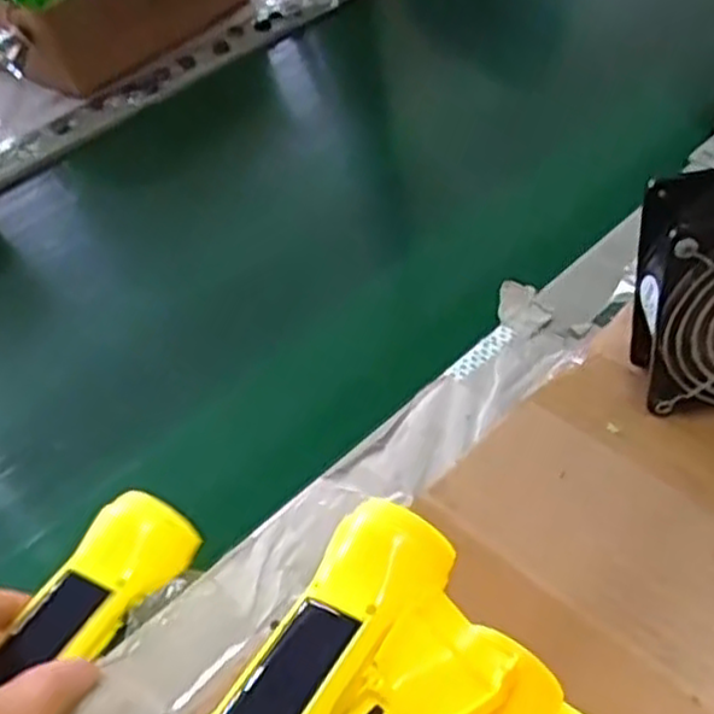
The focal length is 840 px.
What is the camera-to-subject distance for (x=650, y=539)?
0.376 meters

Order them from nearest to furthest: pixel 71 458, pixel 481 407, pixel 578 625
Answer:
pixel 578 625
pixel 481 407
pixel 71 458

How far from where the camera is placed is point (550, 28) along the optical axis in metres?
1.144

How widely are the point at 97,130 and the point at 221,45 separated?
0.145 m

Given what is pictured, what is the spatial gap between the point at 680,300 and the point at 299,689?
228 mm

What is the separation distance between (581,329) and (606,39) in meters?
0.795

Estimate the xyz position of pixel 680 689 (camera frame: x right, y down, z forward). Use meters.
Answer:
(0.133, 0.136, 0.327)

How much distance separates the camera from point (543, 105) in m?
1.335

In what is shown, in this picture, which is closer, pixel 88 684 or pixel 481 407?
pixel 88 684

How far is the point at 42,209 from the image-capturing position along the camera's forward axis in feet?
2.767

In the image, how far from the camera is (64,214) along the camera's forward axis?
85.2 cm

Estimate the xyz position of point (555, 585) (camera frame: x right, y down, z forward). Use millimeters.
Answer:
(91, 105, 372)

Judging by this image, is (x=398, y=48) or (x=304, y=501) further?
(x=398, y=48)

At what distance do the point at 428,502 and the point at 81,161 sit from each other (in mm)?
559

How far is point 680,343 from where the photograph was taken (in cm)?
38.0

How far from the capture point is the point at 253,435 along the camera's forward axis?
1087mm

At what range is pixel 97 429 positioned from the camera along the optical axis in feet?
3.191

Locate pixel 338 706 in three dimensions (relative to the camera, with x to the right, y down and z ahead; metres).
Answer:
(-0.006, 0.125, 0.296)

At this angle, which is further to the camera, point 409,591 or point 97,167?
point 97,167

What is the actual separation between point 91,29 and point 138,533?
0.479 m

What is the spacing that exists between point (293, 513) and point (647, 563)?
17.6 centimetres

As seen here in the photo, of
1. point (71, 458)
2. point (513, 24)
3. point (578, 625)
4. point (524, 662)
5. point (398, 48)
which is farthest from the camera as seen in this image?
point (398, 48)

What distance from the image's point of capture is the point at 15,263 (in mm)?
823
